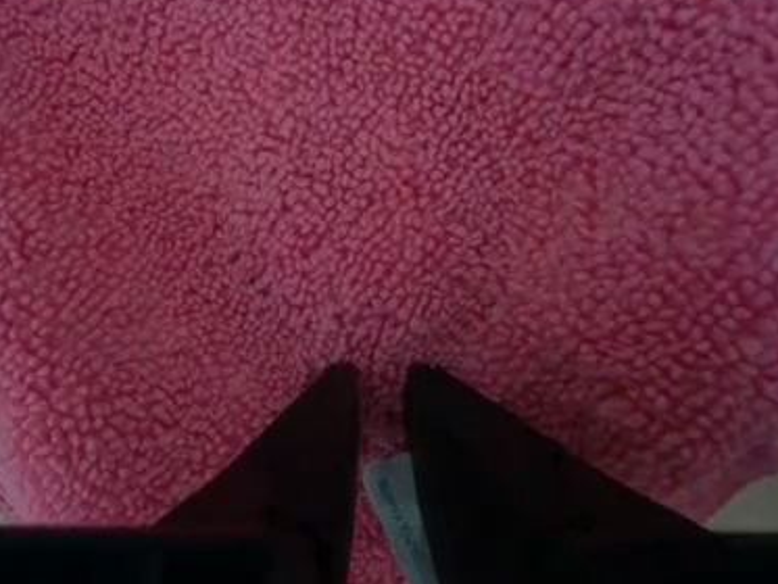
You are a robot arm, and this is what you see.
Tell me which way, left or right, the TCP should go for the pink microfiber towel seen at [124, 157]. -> Left.
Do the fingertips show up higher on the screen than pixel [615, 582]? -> Yes.
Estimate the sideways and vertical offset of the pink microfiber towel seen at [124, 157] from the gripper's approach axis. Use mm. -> Left 45 mm, up 37 mm.
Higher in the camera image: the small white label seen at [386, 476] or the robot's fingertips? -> The robot's fingertips.
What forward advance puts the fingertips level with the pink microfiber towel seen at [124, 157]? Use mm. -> 15 mm.
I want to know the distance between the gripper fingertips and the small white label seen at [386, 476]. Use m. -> 0.012 m.
